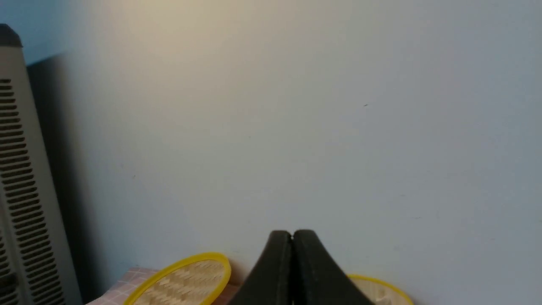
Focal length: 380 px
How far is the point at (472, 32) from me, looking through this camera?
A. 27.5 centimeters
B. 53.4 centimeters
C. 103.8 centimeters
B
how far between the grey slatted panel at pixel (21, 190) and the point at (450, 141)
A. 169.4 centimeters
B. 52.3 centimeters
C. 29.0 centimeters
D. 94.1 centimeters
D
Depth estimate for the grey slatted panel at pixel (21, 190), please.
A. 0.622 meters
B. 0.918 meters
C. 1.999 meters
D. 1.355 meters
B
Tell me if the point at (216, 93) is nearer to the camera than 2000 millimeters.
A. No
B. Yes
B
